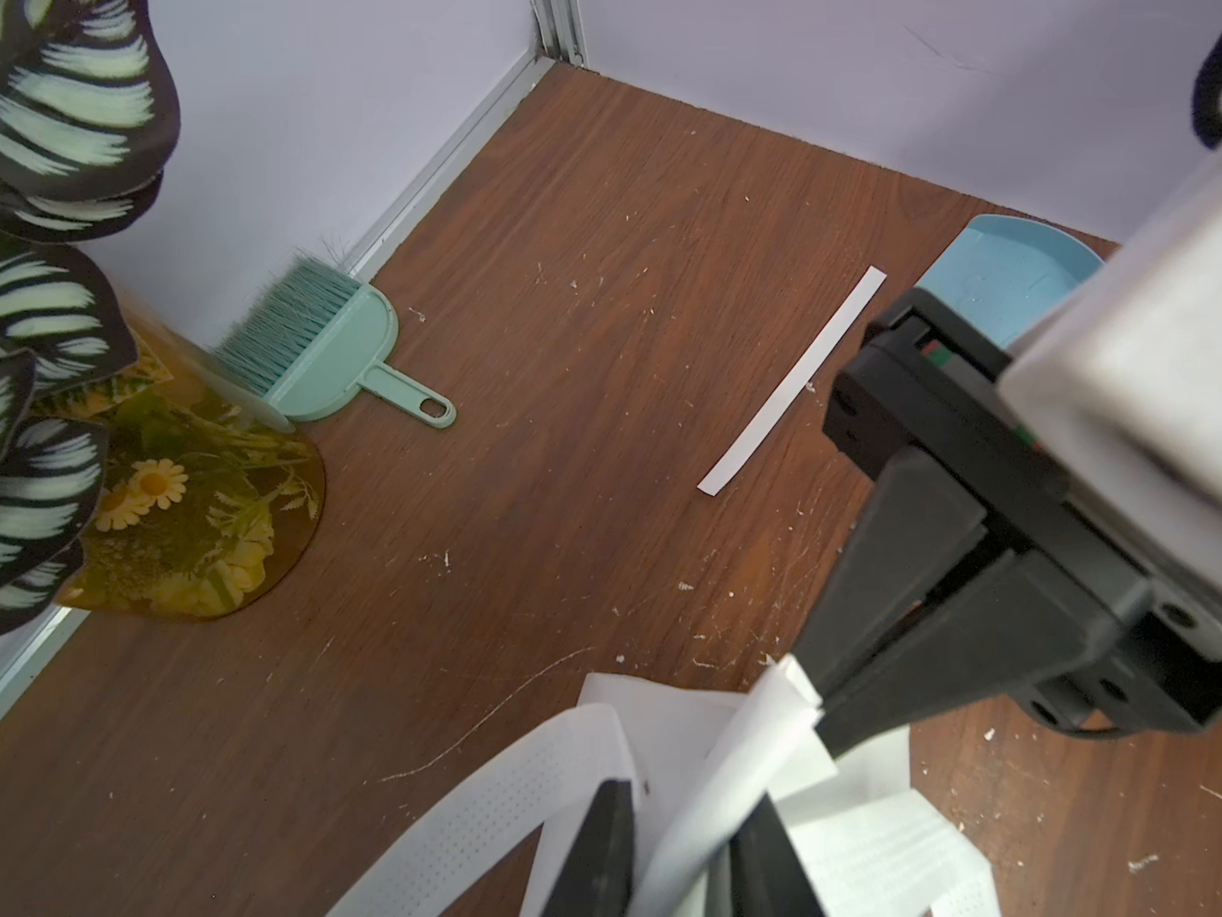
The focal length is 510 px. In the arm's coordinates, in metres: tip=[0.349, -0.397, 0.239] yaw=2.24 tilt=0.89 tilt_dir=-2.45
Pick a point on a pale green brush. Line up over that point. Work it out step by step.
Pale green brush: at (310, 345)
Spot straight below the gripper: (681, 790)
Gap right in the picture ≈ -0.287 m
Gap up in the picture ≈ 0.268 m
Picture right, in the arm's axes = (cos(yaw), sin(yaw)) = (cos(2.24), sin(2.24)) = (-0.620, 0.784)
Picture up, in the arm's axes = (-sin(yaw), cos(yaw)) = (-0.784, -0.620)
Move = gap right × picture right + gap up × picture up = -0.287 × (-0.620, 0.784) + 0.268 × (-0.784, -0.620) = (-0.032, -0.391) m
Target = tip + move = (0.349, -0.397) + (-0.032, -0.391) = (0.317, -0.788) m
Distance to move = √((-0.032)² + (-0.391)²) = 0.392 m
Already lined up (within 0.02 m)? 0.392 ≥ 0.02, so no
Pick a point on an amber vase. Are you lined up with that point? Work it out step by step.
Amber vase: at (198, 533)
Spot straight below the gripper: (681, 790)
Gap right in the picture ≈ -0.269 m
Gap up in the picture ≈ 0.108 m
Picture right, in the arm's axes = (cos(yaw), sin(yaw)) = (cos(2.24), sin(2.24)) = (-0.620, 0.784)
Picture up, in the arm's axes = (-sin(yaw), cos(yaw)) = (-0.784, -0.620)
Move = gap right × picture right + gap up × picture up = -0.269 × (-0.620, 0.784) + 0.108 × (-0.784, -0.620) = (0.082, -0.278) m
Target = tip + move = (0.349, -0.397) + (0.082, -0.278) = (0.431, -0.675) m
Distance to move = √(0.082² + (-0.278)²) = 0.290 m
Lined up (within 0.02 m)? 0.290 ≥ 0.02, so no
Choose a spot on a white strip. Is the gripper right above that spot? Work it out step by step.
White strip: at (850, 310)
Spot straight below the gripper: (681, 790)
Gap right in the picture ≈ 0.126 m
Gap up in the picture ≈ 0.295 m
Picture right, in the arm's axes = (cos(yaw), sin(yaw)) = (cos(2.24), sin(2.24)) = (-0.620, 0.784)
Picture up, in the arm's axes = (-sin(yaw), cos(yaw)) = (-0.784, -0.620)
Move = gap right × picture right + gap up × picture up = 0.126 × (-0.620, 0.784) + 0.295 × (-0.784, -0.620) = (-0.309, -0.084) m
Target = tip + move = (0.349, -0.397) + (-0.309, -0.084) = (0.040, -0.481) m
Distance to move = √((-0.309)² + (-0.084)²) = 0.320 m
Lined up (within 0.02 m)? 0.320 ≥ 0.02, so no
